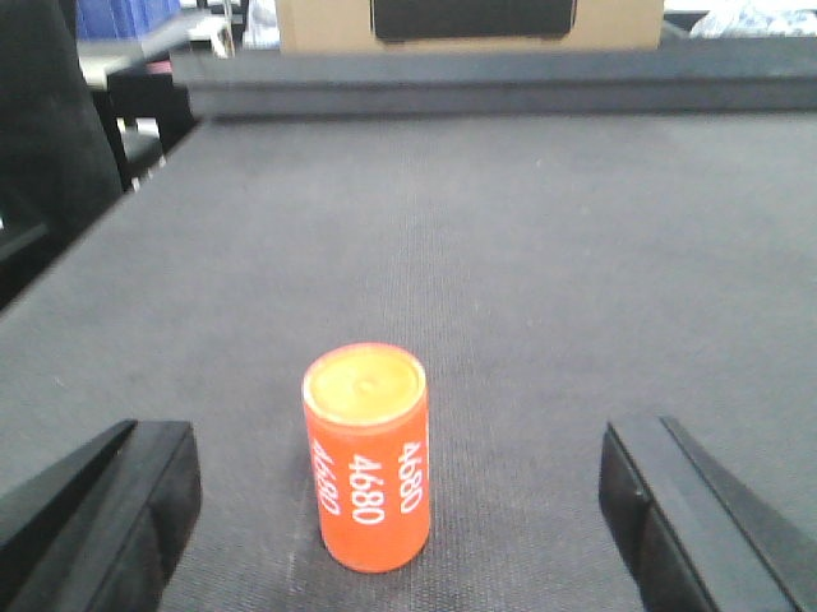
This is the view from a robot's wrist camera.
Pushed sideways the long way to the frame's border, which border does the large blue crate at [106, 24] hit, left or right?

Right

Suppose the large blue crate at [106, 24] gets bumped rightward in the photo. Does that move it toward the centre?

Yes

